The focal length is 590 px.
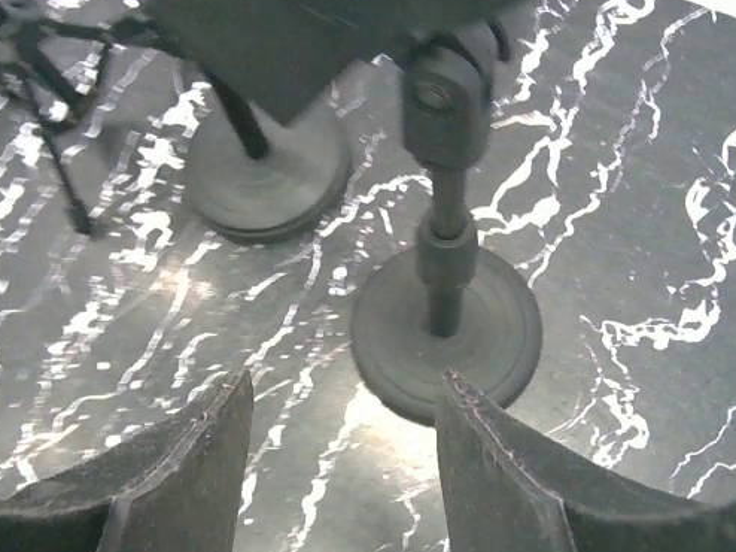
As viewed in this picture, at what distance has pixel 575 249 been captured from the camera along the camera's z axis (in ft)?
1.167

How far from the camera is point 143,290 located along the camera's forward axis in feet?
1.248

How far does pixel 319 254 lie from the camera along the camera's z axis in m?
0.374

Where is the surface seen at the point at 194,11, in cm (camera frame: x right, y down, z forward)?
(-3.4, -5.2, 11.5)

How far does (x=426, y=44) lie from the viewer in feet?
0.413

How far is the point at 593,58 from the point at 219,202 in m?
0.265

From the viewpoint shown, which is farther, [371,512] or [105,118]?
[105,118]

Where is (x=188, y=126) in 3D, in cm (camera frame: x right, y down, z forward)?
(-12.9, -10.7, 42.1)

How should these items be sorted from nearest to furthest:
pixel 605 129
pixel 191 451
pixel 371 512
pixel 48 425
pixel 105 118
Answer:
1. pixel 191 451
2. pixel 371 512
3. pixel 48 425
4. pixel 605 129
5. pixel 105 118

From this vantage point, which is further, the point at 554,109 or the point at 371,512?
the point at 554,109

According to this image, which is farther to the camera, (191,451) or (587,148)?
(587,148)

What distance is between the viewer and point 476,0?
9.8cm

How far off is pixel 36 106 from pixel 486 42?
0.331m

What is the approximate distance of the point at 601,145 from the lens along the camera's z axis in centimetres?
37.7

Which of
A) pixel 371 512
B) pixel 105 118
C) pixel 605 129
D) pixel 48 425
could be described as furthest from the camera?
pixel 105 118

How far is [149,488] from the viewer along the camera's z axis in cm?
7.4

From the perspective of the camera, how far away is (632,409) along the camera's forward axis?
1.051 ft

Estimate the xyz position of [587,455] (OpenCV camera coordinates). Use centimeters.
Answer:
(11.9, 9.7, 31.5)

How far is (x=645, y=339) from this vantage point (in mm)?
333

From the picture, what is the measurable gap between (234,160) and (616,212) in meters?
0.242

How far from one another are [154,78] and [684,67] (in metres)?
0.370

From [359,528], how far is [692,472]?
0.179 metres

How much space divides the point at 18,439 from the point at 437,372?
0.266 metres
